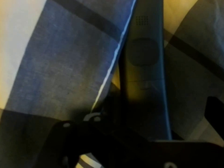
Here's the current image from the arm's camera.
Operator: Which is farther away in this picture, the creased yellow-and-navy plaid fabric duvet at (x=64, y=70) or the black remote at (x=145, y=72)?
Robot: Farther: the black remote
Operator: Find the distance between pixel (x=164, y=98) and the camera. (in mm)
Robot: It's 167 mm away.
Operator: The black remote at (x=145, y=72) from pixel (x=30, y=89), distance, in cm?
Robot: I get 10 cm.
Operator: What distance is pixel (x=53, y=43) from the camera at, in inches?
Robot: 5 in, roughly.
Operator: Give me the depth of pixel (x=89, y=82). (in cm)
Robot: I'd say 14 cm.
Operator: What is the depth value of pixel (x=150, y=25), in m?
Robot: 0.16 m or so.
